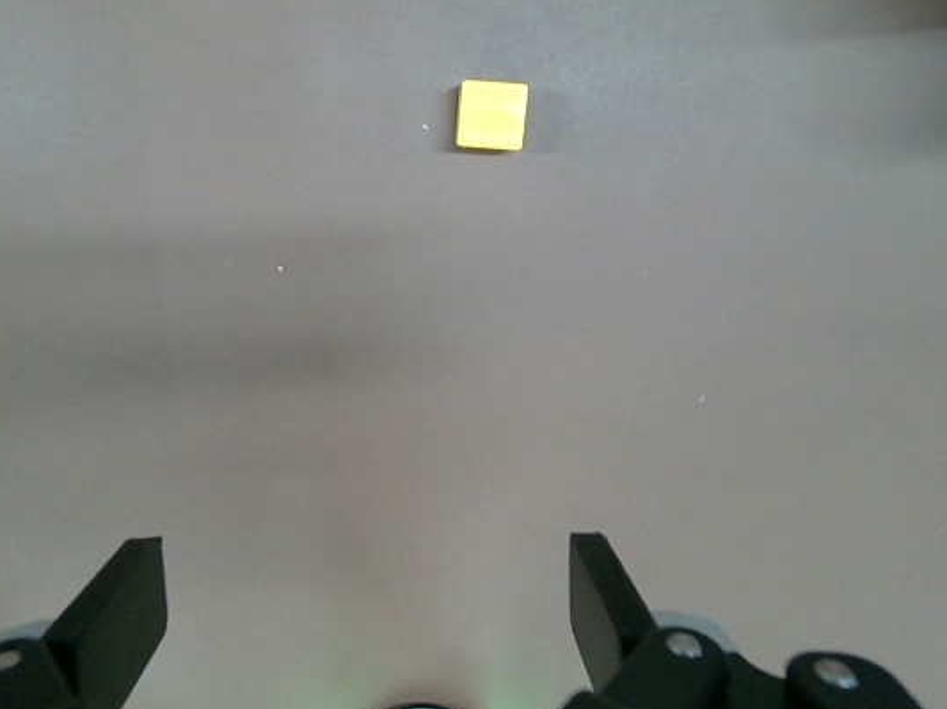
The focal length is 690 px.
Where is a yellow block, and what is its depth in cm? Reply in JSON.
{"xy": [493, 107], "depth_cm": 52.4}
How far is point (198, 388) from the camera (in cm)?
62.3
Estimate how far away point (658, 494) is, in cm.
63.4
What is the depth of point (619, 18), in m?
0.54
